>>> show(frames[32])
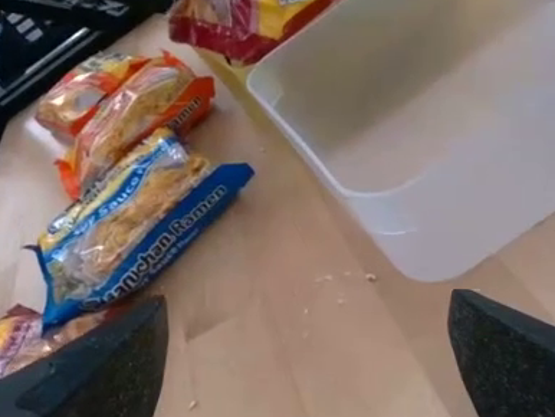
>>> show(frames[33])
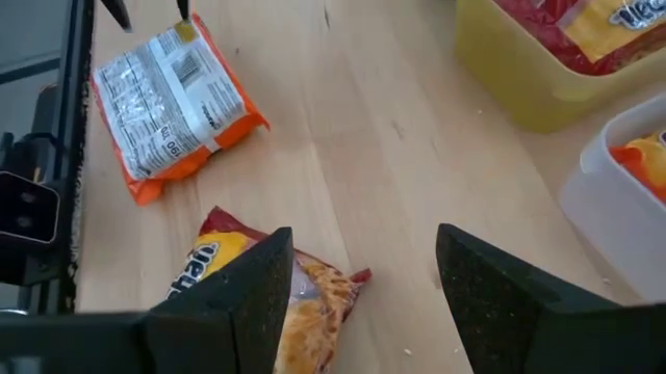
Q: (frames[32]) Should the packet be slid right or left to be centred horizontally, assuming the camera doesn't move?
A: Right.
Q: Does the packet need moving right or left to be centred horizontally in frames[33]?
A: Right.
